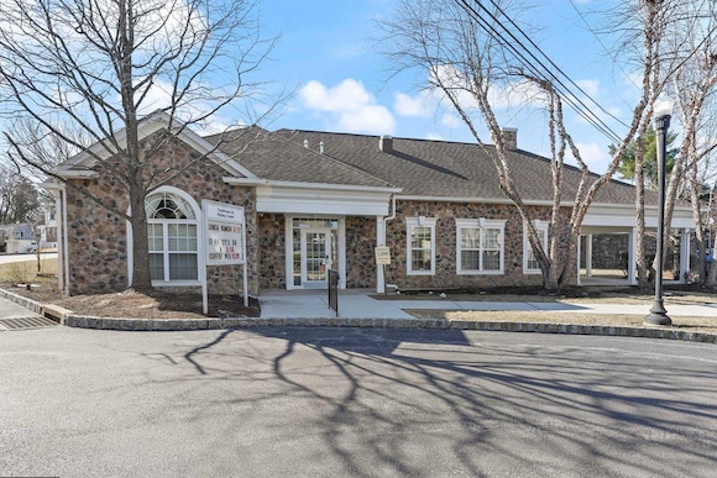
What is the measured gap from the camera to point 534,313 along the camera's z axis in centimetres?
1088

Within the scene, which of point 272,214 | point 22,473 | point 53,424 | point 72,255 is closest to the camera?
point 22,473

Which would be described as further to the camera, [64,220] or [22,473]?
[64,220]

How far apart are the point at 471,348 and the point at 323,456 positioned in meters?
4.38

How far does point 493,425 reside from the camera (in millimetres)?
4186

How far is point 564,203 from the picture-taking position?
17.1 m

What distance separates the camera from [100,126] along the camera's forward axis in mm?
10812

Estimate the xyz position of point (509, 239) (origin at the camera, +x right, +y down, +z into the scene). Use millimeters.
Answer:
(5853, 2, 17280)

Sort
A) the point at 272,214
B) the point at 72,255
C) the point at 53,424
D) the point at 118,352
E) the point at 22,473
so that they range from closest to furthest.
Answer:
the point at 22,473 → the point at 53,424 → the point at 118,352 → the point at 72,255 → the point at 272,214

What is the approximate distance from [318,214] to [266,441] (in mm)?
10452

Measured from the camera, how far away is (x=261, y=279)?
14.9 m

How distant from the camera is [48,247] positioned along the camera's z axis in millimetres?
55552

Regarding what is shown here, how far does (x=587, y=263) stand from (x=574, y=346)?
58.8 ft

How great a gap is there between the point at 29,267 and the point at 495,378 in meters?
22.3

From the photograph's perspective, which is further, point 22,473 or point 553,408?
point 553,408

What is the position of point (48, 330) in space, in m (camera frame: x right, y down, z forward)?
(-5.72, 1.69, 8.48)

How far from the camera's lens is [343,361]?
640 centimetres

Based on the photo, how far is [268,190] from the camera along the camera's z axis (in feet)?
43.0

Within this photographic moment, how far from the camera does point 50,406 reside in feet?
15.4

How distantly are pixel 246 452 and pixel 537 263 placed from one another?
1596 centimetres

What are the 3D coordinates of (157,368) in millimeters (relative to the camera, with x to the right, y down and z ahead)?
(-2643, 1712, 6008)

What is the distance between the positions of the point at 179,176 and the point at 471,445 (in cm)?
1081

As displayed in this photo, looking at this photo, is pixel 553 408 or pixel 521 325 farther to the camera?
pixel 521 325
